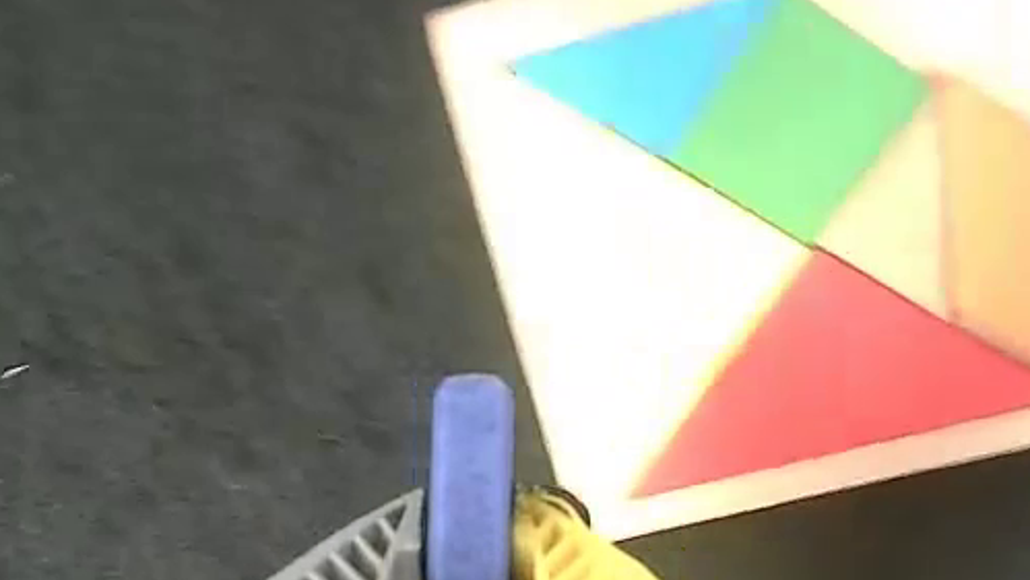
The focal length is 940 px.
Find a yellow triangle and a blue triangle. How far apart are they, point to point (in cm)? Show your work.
Yellow triangle: at (973, 9), depth ~ 16.1 cm
Blue triangle: at (642, 77), depth ~ 16.7 cm
Difference across the image ~ 5.6 cm
Depth difference = 16.7 - 16.1 = 0.6 cm
Distance = sqrt(difference across the image**2 + depth difference**2) = sqrt(5.6**2 + 0.6**2) = 5.6 cm
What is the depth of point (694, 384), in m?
0.20
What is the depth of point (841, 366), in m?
0.19
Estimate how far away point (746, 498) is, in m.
0.21
